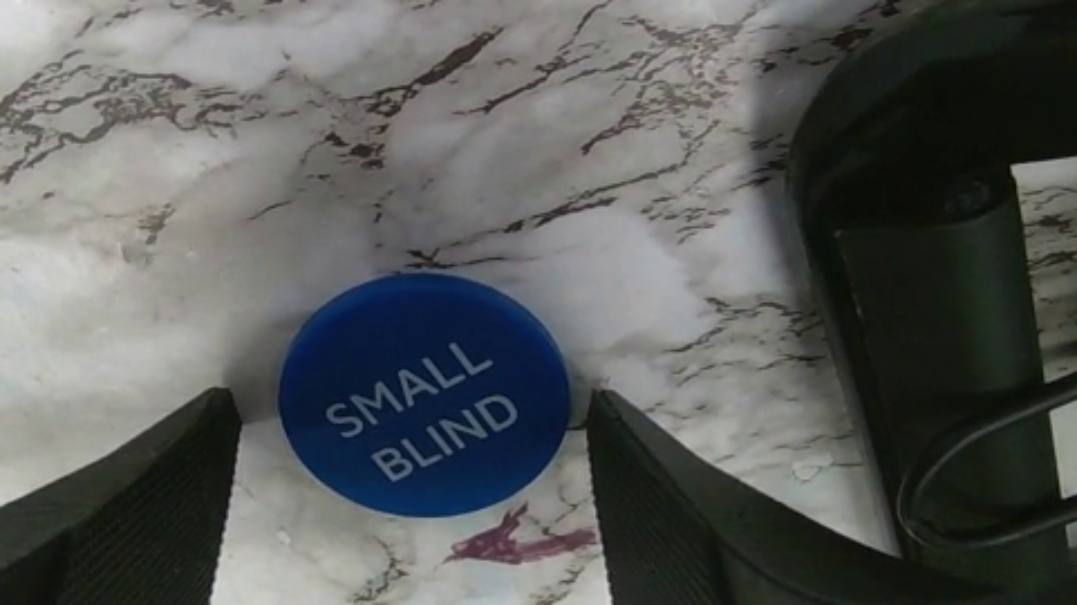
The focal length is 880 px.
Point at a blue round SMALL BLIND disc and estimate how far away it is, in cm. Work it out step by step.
Position in the image: (426, 399)
Edges: (281, 395), (569, 395)
Apparent size = 569 - 281 = 288 px
True size ≈ 4.8 cm
Depth = focal length × true size / apparent size = 880 × 4.8 / 288 = 14.7 cm
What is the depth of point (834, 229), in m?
0.12
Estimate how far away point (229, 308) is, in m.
0.14
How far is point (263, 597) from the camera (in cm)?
17.6
